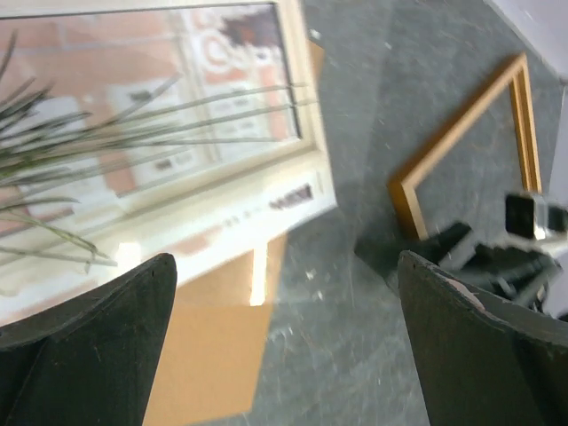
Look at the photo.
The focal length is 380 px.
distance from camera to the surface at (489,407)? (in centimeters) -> The distance from the camera to the surface at (489,407) is 8.0 cm.
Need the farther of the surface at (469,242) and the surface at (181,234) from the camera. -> In this photo, of the surface at (469,242) and the surface at (181,234), the more distant one is the surface at (469,242).
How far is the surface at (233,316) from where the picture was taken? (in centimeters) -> The camera is separated from the surface at (233,316) by 29.1 cm.
